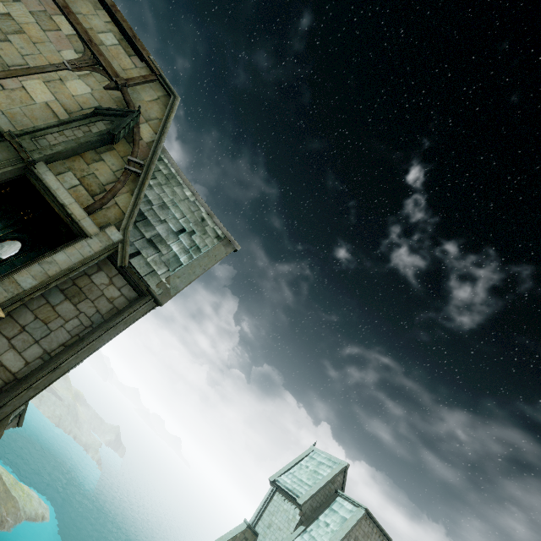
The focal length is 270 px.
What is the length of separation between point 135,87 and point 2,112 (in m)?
4.56

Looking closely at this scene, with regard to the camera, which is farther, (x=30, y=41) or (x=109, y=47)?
(x=109, y=47)

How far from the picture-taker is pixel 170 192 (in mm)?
12227

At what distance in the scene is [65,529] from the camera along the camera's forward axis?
202ft

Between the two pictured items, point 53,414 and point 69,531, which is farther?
point 53,414

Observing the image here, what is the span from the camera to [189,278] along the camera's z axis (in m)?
11.0

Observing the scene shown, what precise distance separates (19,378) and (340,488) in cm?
2929

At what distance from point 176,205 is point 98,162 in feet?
11.0

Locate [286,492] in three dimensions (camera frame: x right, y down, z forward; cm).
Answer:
(157, 2117, 2581)

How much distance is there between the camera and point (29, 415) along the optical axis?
229ft

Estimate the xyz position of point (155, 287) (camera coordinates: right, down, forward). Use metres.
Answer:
(-4.05, 0.61, 9.57)

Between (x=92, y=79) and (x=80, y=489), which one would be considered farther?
(x=80, y=489)

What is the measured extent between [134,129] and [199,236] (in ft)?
15.5

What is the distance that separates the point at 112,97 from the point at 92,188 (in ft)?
12.6

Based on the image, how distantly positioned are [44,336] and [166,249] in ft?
15.4

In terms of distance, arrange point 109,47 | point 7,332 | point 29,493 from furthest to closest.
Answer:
point 29,493 > point 109,47 > point 7,332

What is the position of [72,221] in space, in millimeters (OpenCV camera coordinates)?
(-6200, -1547, 8461)

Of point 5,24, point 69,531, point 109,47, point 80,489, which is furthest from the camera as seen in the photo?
point 80,489

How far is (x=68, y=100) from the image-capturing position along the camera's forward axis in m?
9.37

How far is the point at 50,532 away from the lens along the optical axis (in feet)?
134

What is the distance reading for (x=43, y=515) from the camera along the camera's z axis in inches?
1609

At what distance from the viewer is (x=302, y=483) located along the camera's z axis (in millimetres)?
26250

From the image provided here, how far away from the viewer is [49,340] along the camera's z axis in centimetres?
791
